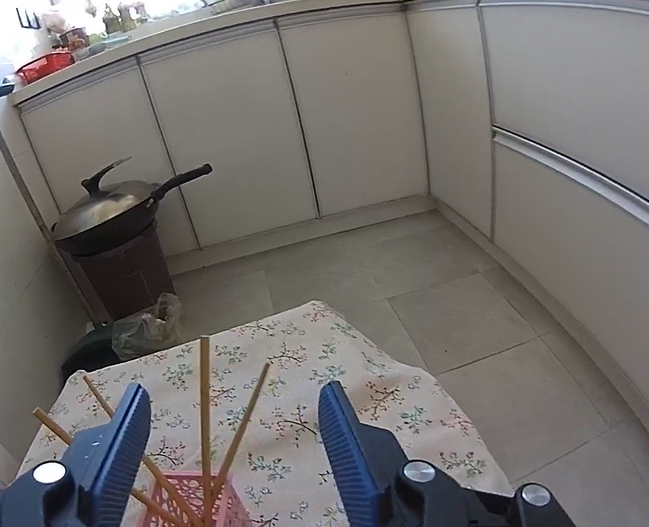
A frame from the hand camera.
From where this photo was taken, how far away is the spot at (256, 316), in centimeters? 111.1
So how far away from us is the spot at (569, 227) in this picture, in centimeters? 75.2
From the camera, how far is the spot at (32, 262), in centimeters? 87.9
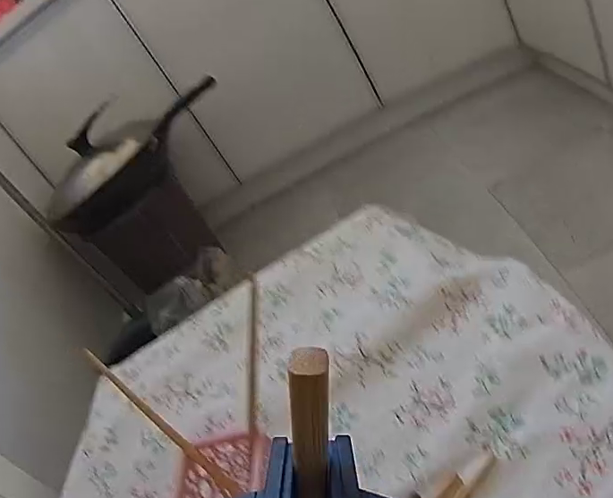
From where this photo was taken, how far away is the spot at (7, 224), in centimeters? 105.3
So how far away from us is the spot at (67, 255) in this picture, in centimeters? 122.5
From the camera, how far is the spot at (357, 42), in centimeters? 124.7
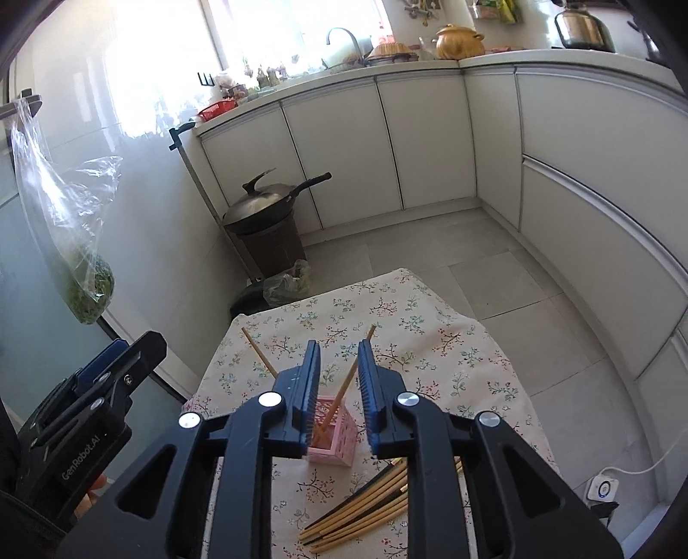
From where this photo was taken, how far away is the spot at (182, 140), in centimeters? 82.8
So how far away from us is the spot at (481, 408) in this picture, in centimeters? 32.1
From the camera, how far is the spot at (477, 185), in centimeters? 113.8
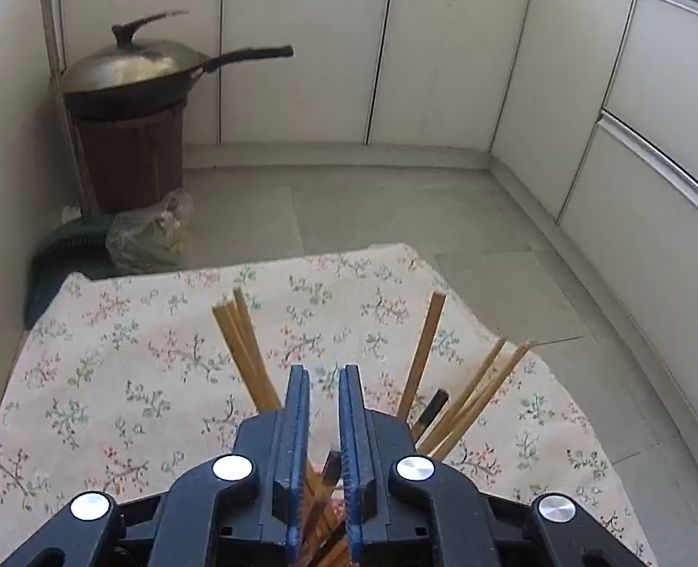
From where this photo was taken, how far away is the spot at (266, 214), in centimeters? 109.7
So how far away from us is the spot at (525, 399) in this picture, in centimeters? 45.1
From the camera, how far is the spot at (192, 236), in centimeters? 99.2
